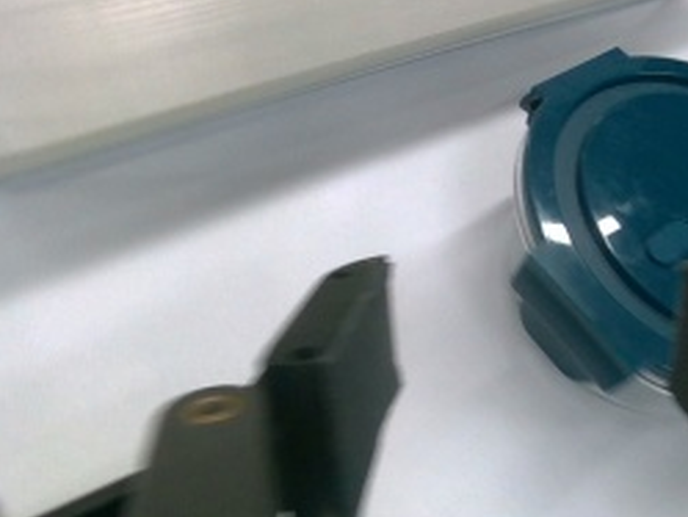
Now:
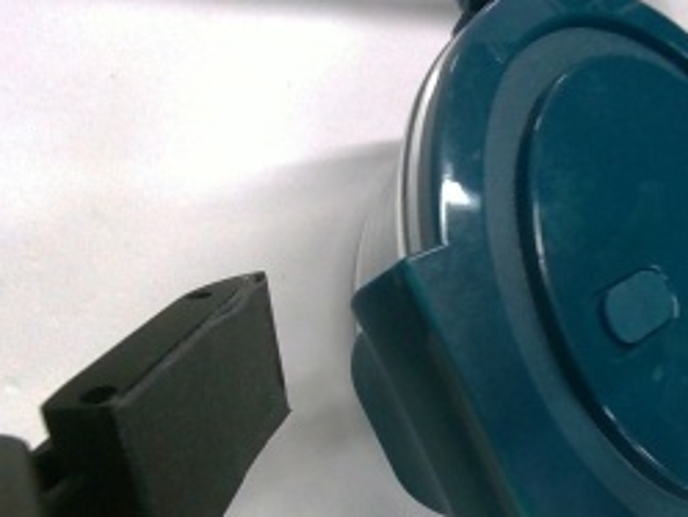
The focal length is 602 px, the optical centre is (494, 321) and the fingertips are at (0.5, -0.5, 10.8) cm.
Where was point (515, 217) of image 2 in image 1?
[581, 216]
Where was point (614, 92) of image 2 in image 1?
[631, 122]
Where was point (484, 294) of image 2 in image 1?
[575, 262]
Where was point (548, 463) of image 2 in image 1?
[632, 334]
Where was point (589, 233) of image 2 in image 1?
[630, 211]
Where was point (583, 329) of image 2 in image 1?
[638, 264]
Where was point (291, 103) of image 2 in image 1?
[448, 196]
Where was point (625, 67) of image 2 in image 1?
[636, 103]
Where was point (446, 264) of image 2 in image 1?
[550, 252]
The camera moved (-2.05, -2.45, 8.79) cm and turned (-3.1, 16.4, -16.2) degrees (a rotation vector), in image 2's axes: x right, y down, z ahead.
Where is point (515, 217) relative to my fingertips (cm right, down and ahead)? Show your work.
Match in image 1: (581, 216)
Lens distortion: small
Corrected for the turn = (581, 216) rotated by (3.1, -16.4, 16.2) degrees = (441, 187)
Shift in x = 441 - 515 = -74 px
Pixels from centre = 441 - 494 = -53 px
Depth = (focal length * move right - pixels from centre * move ahead) / shift = (602 * (-2.05) - (-53) * 8.79) / (-74) = (-1234.1 - (-465.87)) / (-74) = -768.23 / (-74) = 10.4 cm
Right of the camera = (x - centre x) * depth / focal length = (515 - 494) * 10.4 / 602 = 0.4 cm
Down from the camera = (y - centre y) * depth / focal length = (217 - 321) * 10.4 / 602 = -1.8 cm
From the fingertips = (right, down, depth) - fingertips = (0.4, -1.8, 10.4) - (0.5, -0.5, 10.8) = (-0.1, -1.3, -0.4) cm
If I closed now, would that point be between the fingertips? maybe
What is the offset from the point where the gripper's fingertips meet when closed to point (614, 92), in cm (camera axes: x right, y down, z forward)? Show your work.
Match in image 1: (631, 122)
Lens distortion: small
Corrected for the turn = (631, 122) rotated by (3.1, -16.4, 16.2) degrees = (513, 115)
Shift in x = 513 - 614 = -101 px
Pixels from centre = 513 - 494 = 19 px
Depth = (focal length * move right - pixels from centre * move ahead) / shift = (602 * (-2.05) - 19 * 8.79) / (-101) = (-1234.1 - 167.01) / (-101) = -1401.11 / (-101) = 13.9 cm
Right of the camera = (x - centre x) * depth / focal length = (614 - 494) * 13.9 / 602 = 2.8 cm
Down from the camera = (y - centre y) * depth / focal length = (92 - 321) * 13.9 / 602 = -5.3 cm
From the fingertips = (right, down, depth) - fingertips = (2.8, -5.3, 13.9) - (0.5, -0.5, 10.8) = (2.3, -4.8, 3.1) cm
If I closed now, would that point be between the fingertips? no
